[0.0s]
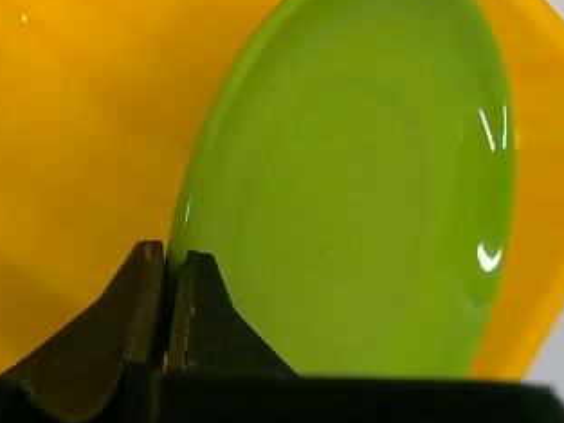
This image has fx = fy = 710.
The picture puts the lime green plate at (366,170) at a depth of 184 millimeters.
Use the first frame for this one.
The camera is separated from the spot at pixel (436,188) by 205 millimeters.
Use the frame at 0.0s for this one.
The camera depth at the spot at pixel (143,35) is 271 millimeters.
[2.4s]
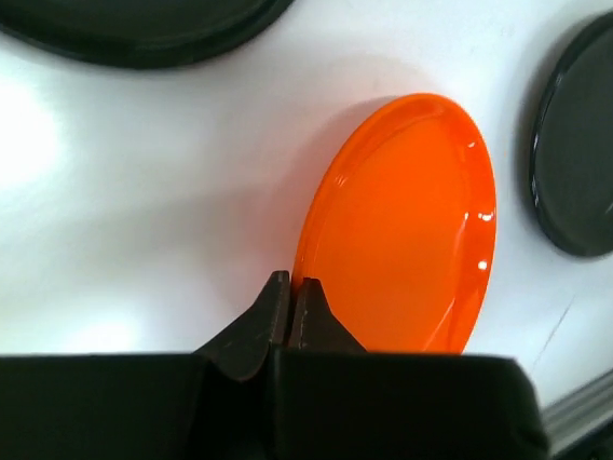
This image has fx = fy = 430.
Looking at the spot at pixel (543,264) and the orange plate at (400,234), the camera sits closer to the orange plate at (400,234).
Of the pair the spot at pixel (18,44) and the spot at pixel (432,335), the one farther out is the spot at pixel (432,335).
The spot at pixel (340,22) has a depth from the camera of 181 millimeters.
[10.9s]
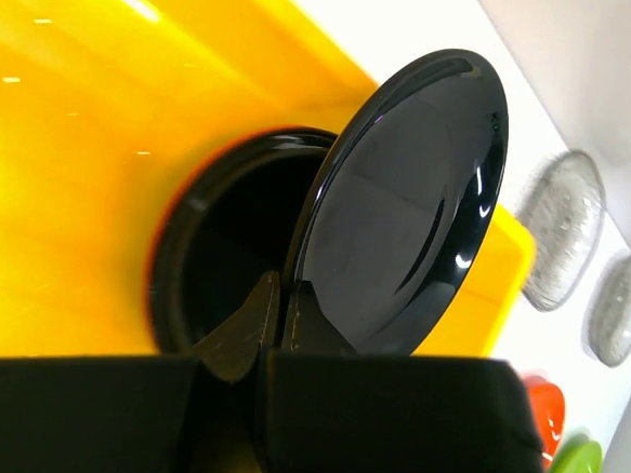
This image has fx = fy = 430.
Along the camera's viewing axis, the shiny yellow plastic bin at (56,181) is 171 millimeters out.
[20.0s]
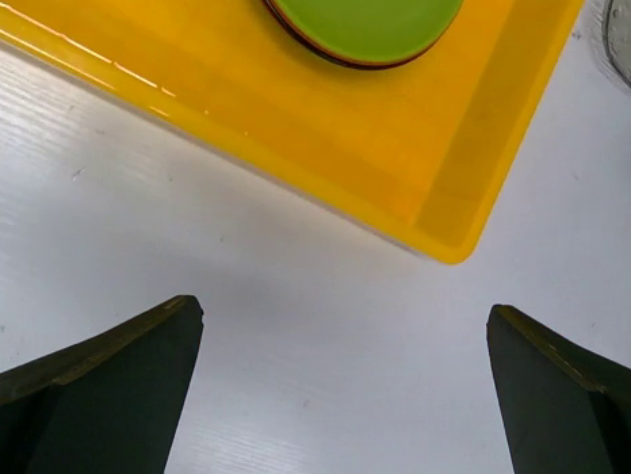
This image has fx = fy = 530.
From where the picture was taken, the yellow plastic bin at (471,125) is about 387 millimeters away.
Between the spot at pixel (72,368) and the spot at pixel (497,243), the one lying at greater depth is the spot at pixel (497,243).
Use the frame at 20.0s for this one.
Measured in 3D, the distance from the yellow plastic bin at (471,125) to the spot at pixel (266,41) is 159 millimeters.
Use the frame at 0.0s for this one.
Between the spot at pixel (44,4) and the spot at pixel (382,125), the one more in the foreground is the spot at pixel (382,125).
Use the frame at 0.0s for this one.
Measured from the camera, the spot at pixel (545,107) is 334 millimeters away.
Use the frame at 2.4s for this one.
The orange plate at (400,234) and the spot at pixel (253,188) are 73 millimeters apart.
